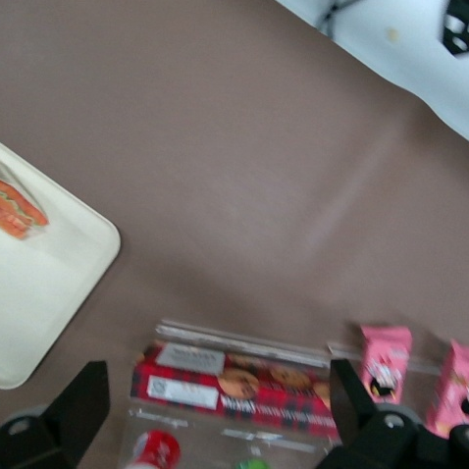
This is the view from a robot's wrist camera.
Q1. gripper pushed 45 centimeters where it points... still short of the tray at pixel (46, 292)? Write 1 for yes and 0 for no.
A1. 0

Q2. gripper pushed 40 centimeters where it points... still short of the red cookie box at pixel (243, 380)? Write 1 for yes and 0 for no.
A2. 0

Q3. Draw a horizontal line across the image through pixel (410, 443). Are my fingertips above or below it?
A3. above

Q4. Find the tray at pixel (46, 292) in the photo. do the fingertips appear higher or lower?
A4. lower

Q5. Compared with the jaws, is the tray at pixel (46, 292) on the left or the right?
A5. left

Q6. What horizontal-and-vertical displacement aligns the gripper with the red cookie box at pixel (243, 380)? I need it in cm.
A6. right 0.5 centimeters and down 13.7 centimeters

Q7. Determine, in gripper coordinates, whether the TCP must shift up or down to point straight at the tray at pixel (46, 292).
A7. down

